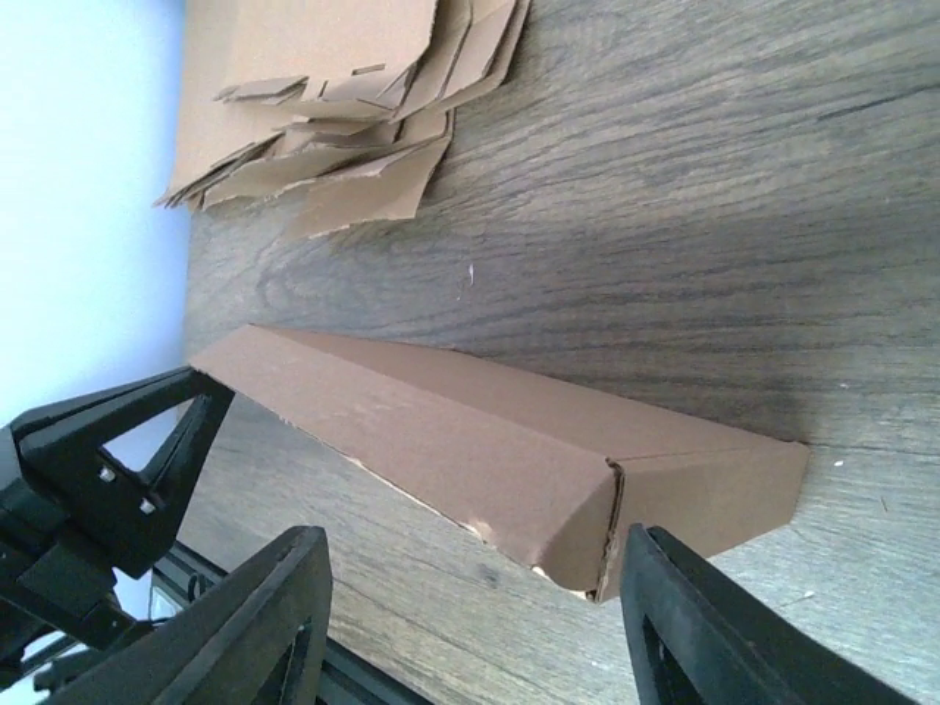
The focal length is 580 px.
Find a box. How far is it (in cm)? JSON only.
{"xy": [544, 463], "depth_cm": 12.8}
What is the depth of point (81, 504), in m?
0.208
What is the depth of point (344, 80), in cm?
44.2
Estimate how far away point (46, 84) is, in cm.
66.4
